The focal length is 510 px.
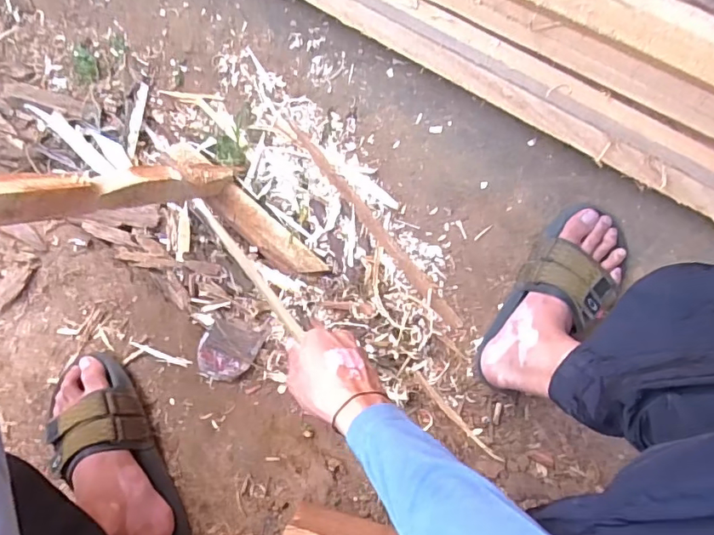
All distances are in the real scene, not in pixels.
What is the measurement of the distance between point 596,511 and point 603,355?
18.7cm

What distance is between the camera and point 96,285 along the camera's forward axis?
2.228ft

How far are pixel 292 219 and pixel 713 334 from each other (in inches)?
20.57

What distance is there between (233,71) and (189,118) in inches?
4.22

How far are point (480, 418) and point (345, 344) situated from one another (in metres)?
0.32

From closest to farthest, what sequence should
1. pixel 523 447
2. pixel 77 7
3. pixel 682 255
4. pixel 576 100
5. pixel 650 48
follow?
pixel 650 48 < pixel 576 100 < pixel 682 255 < pixel 523 447 < pixel 77 7

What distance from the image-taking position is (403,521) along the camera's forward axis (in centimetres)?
37.2

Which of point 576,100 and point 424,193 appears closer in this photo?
point 576,100

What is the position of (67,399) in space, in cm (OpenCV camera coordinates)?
(-34.5, 15.7, 61.0)

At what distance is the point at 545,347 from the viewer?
567 millimetres

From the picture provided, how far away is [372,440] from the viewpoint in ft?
1.33

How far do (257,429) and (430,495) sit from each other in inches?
13.61

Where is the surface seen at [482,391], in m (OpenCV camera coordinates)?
(0.178, 0.175, 0.721)

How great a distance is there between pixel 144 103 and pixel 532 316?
652 mm

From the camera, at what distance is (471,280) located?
72.0cm

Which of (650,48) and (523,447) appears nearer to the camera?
(650,48)

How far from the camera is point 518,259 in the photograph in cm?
69.2

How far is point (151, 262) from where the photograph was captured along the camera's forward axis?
0.71 meters

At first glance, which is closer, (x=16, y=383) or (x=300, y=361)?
(x=300, y=361)

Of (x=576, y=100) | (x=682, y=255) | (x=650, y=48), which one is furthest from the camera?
(x=682, y=255)

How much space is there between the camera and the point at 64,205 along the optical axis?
534 mm

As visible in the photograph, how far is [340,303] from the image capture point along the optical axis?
0.73 m

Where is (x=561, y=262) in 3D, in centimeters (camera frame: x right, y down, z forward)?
(24.6, -0.6, 61.7)
